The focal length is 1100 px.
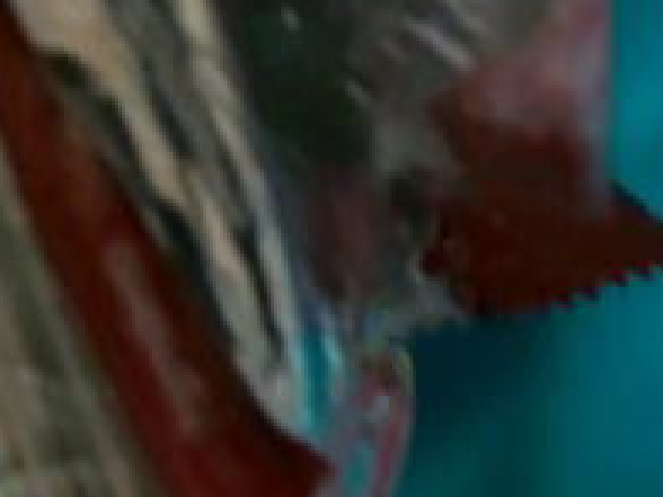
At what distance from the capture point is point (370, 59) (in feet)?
0.259

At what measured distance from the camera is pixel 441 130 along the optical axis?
3.24 inches

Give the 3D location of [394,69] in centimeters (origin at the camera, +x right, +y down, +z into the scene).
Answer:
(0.4, -1.2, 8.0)

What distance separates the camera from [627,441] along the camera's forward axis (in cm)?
9.6

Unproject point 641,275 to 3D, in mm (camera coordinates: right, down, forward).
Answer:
(26, 2, 93)

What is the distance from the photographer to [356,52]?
0.079m

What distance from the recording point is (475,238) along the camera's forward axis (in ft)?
0.287

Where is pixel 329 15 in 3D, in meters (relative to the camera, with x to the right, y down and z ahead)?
(0.000, -0.016, 0.078)

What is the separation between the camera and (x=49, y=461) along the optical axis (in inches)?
3.54

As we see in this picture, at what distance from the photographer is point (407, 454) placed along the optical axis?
95 mm

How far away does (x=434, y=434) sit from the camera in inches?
3.73

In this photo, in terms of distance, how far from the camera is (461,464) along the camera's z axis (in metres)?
0.095
